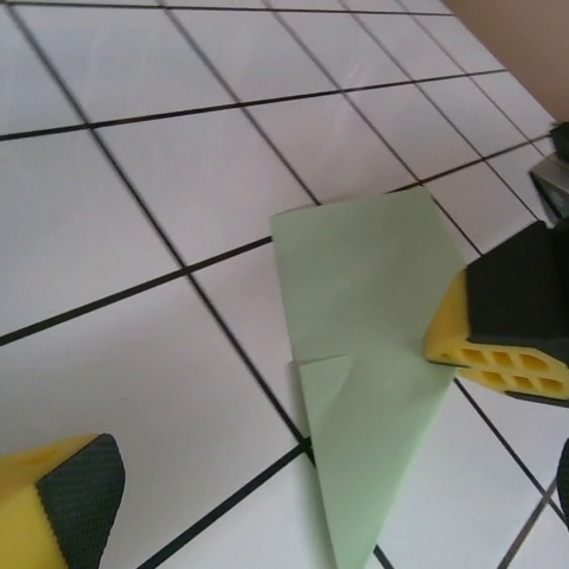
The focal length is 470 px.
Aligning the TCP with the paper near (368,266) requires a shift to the right.
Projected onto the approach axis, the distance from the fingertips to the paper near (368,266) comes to 19.2 centimeters.
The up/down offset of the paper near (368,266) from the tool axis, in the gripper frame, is 4.3 centimeters down.
